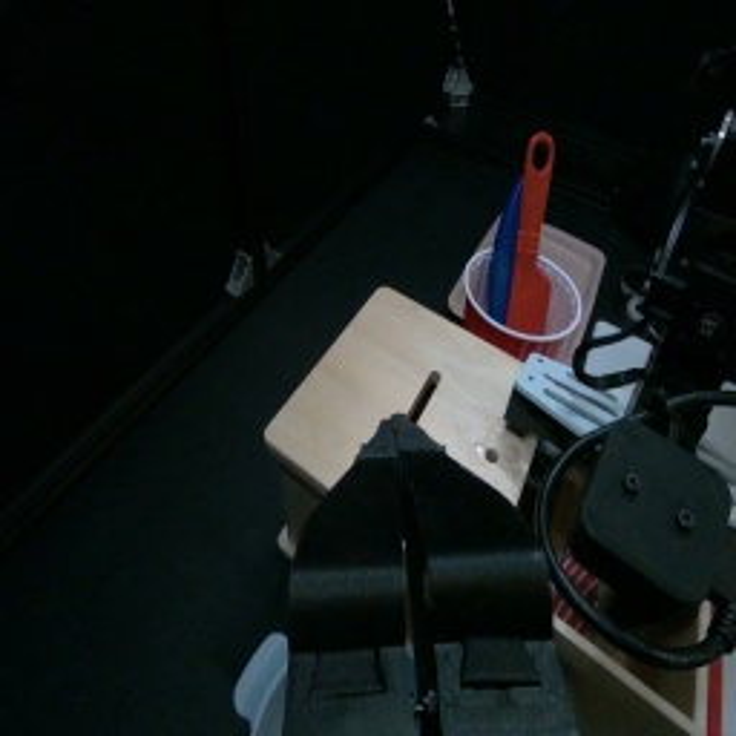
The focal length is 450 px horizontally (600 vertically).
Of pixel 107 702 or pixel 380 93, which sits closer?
pixel 107 702

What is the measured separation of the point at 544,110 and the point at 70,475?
86.0 cm

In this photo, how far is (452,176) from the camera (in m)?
0.716

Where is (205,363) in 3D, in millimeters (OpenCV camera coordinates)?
(-170, -6, 466)

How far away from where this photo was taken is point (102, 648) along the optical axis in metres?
0.311

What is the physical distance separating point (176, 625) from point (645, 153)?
2.810 feet

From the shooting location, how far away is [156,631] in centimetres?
32.0

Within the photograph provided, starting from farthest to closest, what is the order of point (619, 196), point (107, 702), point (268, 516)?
point (619, 196), point (268, 516), point (107, 702)

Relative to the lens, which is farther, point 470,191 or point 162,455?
point 470,191

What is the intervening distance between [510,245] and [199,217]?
0.295 meters

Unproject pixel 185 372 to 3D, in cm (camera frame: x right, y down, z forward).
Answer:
(-18.6, 0.0, 45.4)

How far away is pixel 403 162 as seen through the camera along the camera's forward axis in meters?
0.732

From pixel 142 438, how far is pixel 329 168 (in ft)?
1.181

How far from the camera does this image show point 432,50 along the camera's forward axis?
780mm

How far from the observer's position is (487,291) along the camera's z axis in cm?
40.7

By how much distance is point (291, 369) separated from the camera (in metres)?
0.469

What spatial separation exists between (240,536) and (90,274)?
0.651ft

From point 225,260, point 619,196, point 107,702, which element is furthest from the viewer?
point 619,196

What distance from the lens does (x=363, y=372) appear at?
1.038 ft

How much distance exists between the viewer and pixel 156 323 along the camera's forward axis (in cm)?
43.3

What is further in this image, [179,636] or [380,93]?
[380,93]

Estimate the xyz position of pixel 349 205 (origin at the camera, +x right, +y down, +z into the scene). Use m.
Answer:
(-0.029, -0.178, 0.645)

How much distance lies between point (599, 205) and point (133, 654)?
713mm
